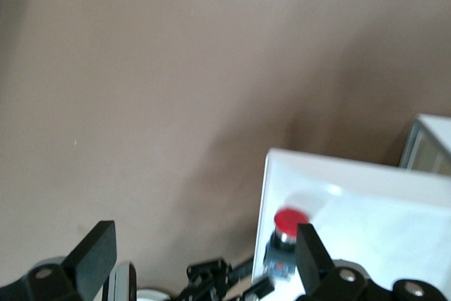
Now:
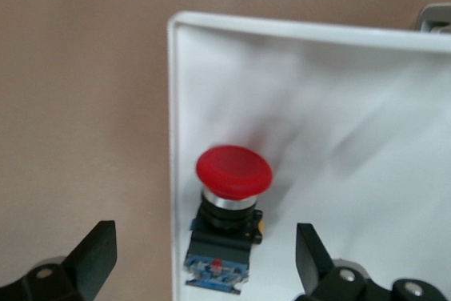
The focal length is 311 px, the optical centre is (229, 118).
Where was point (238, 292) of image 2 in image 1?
[290, 278]
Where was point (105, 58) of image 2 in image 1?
[206, 125]
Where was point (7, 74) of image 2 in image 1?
[143, 129]
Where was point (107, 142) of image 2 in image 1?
[201, 174]
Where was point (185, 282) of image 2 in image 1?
[263, 271]
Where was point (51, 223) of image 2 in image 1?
[157, 222]
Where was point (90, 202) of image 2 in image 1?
[185, 211]
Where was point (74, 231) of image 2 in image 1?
[172, 228]
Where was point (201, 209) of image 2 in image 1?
[274, 235]
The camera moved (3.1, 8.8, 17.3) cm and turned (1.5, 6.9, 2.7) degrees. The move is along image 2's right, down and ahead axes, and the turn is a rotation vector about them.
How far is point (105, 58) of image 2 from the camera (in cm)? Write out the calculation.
Match in image 1: (206, 125)
Lens distortion: small
Corrected for the turn = (206, 125) rotated by (-1.5, -6.9, -2.7) degrees = (168, 135)
Parallax in y = 135 − 58 = 77 px
Pixels from centre = 135 − 118 = 17 px
Depth = (focal length × move down − pixels from centre × move ahead) ÷ parallax = (311 × 8.8 − 17 × 17.3) ÷ 77 = (2736.8 − 294.1) ÷ 77 = 2442.7 ÷ 77 = 31.7 cm
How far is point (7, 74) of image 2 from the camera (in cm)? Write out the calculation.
Match in image 1: (143, 129)
Lens distortion: small
Corrected for the turn = (143, 129) rotated by (-1.5, -6.9, -2.7) degrees = (102, 143)
Parallax in x = 102 − 7 = 95 px
Pixels from centre = 102 − 229 = -127 px
Depth = (focal length × move right − pixels from centre × move ahead) ÷ parallax = (311 × 3.1 − (-127) × 17.3) ÷ 95 = (964.1 − (-2197.1)) ÷ 95 = 3161.2 ÷ 95 = 33.3 cm
